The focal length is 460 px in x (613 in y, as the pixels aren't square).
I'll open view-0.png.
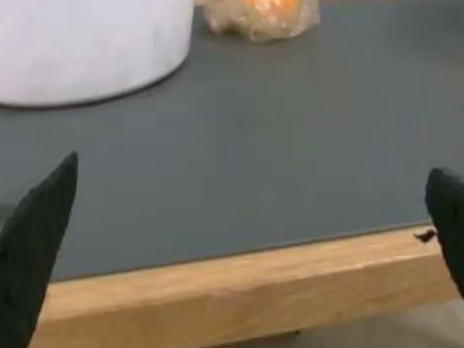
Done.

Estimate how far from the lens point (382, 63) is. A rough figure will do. 39 cm.
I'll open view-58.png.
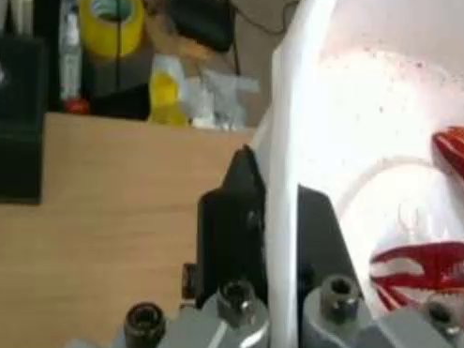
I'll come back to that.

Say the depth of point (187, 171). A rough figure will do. 64 cm.
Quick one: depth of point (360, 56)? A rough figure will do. 21 cm.
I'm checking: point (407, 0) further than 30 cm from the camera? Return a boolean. False
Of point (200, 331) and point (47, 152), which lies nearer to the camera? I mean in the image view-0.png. Point (200, 331).
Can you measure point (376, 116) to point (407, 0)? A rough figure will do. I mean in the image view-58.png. 4 cm.
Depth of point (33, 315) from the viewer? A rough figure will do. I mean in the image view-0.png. 11 cm.
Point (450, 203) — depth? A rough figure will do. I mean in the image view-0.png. 12 cm.
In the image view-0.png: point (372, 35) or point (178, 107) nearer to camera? Point (178, 107).
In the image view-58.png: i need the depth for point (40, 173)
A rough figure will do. 50 cm.
